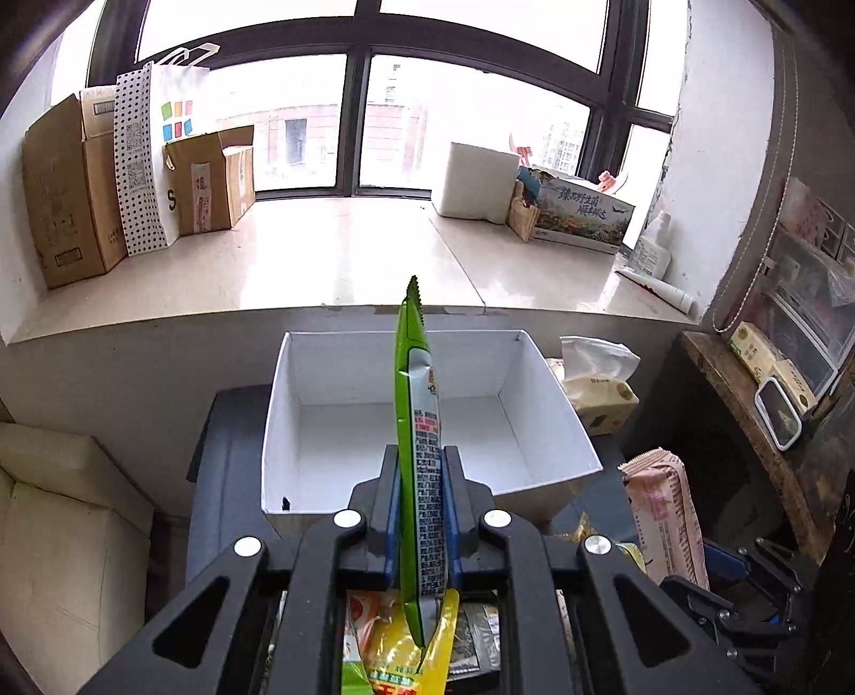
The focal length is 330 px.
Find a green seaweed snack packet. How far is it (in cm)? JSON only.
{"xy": [417, 401], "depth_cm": 11.6}
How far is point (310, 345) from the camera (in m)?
0.353
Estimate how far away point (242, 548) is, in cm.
6.1
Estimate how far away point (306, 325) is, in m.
0.379
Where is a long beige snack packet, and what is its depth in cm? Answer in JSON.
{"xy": [657, 486], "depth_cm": 14.4}
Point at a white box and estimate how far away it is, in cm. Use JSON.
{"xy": [521, 438], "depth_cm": 40.6}
